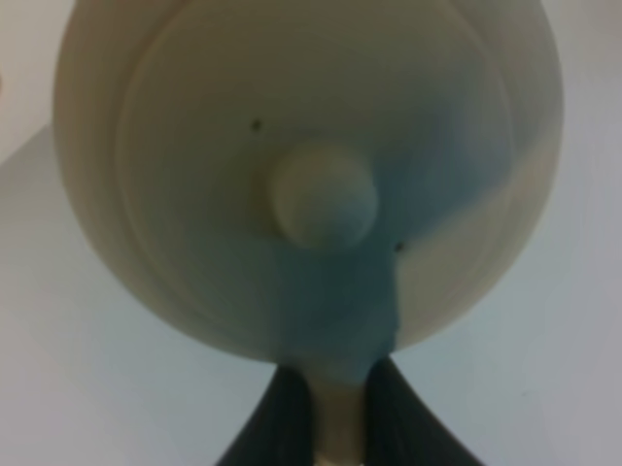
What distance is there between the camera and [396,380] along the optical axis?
103 millimetres

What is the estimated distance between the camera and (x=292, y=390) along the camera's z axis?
0.327 ft

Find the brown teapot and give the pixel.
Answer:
[311, 193]

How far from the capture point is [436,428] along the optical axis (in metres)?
0.089

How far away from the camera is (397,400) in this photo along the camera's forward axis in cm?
9.5

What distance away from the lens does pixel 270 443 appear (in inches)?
3.37

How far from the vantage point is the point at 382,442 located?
92mm
